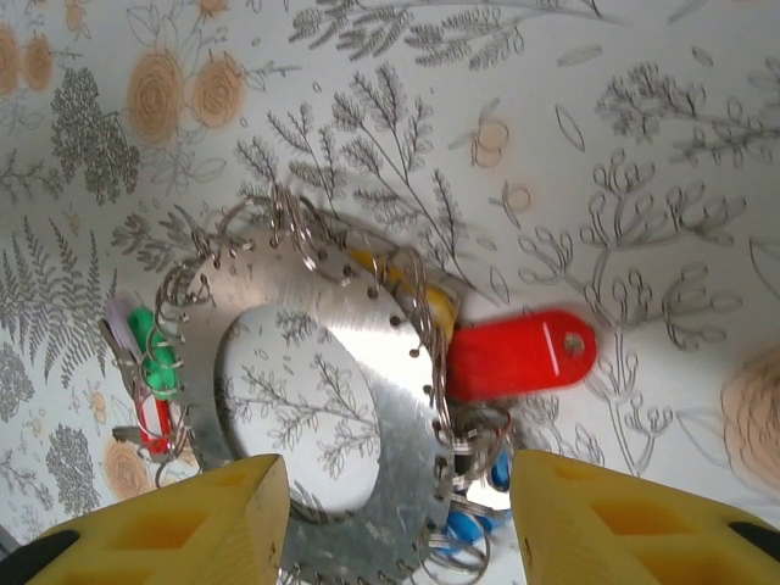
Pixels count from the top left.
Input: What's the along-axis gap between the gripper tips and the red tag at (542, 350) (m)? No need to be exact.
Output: About 0.04 metres, forward only.
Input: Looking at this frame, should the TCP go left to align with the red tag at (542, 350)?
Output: No.
